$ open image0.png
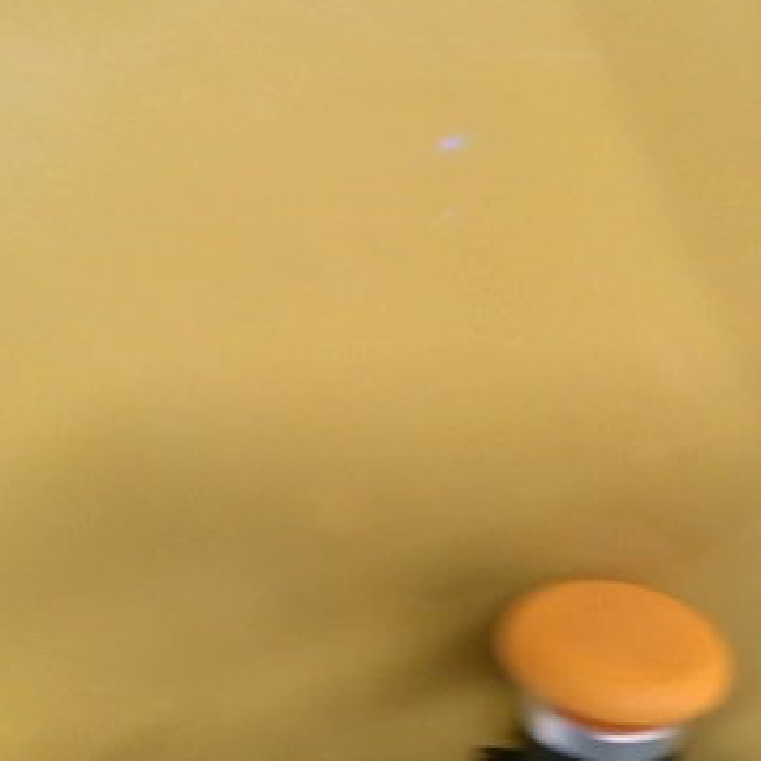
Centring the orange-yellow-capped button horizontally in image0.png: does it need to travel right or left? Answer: left
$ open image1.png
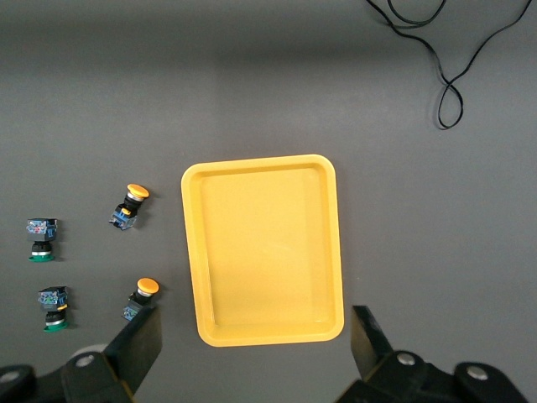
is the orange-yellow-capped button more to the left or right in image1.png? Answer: left
